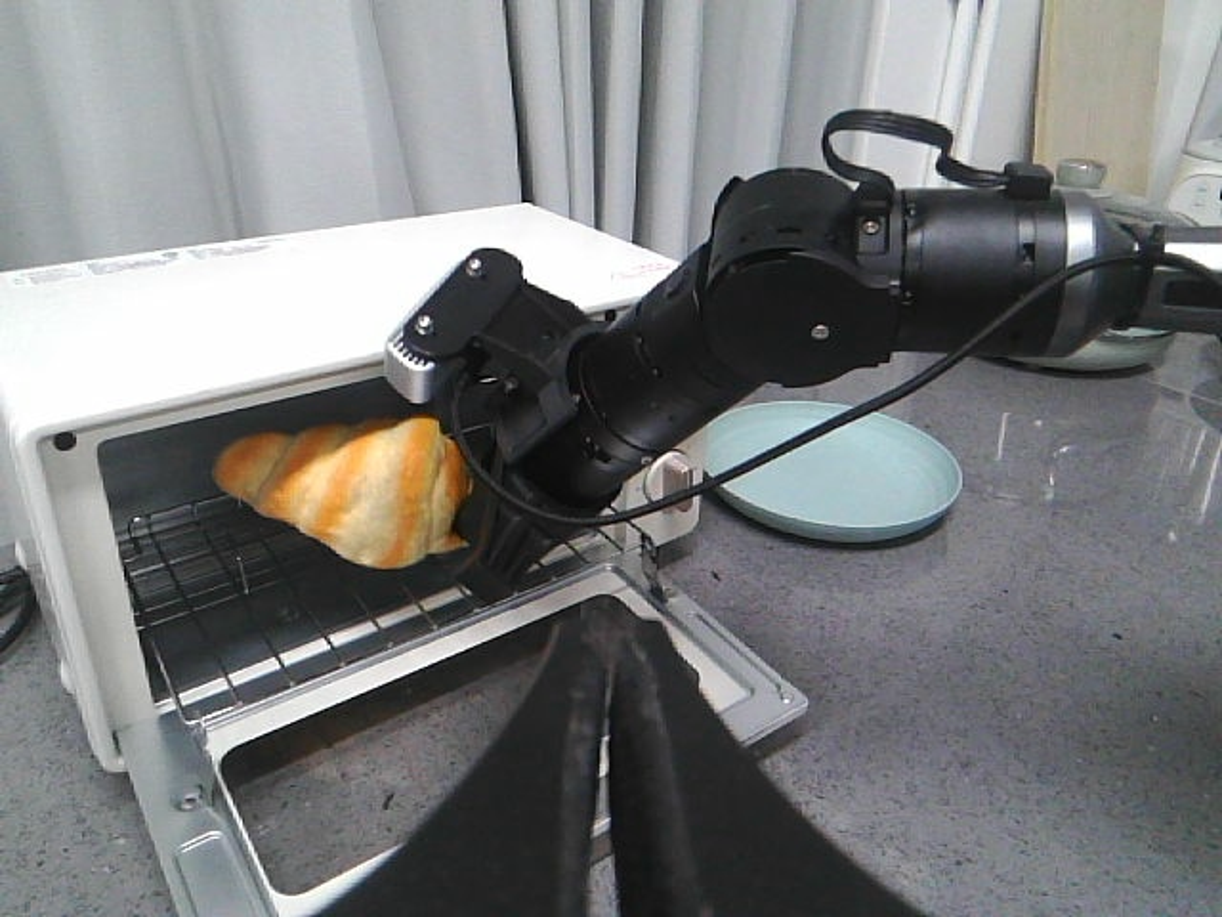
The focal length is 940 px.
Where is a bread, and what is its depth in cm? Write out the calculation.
Pixel: (375, 488)
Opposite edges: (335, 424), (350, 559)
Size in pixels = √((350 - 335)² + (559 - 424)²) = 136 px
Real size ≈ 6.9 cm
Depth = focal length · real size / size in pixels = 940 · 6.9 / 136 = 47.7 cm
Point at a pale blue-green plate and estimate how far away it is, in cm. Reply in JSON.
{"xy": [871, 482], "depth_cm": 73.2}
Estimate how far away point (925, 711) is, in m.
0.52
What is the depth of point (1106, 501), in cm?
72.6
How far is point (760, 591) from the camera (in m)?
0.61
